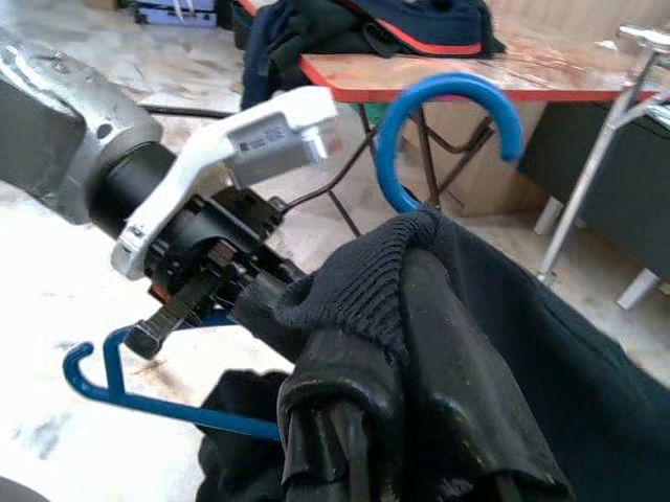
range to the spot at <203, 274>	0.176 metres
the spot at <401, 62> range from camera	0.706 metres
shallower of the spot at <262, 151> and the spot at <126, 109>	the spot at <262, 151>
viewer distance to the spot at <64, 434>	0.813 metres
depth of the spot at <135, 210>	0.177 metres
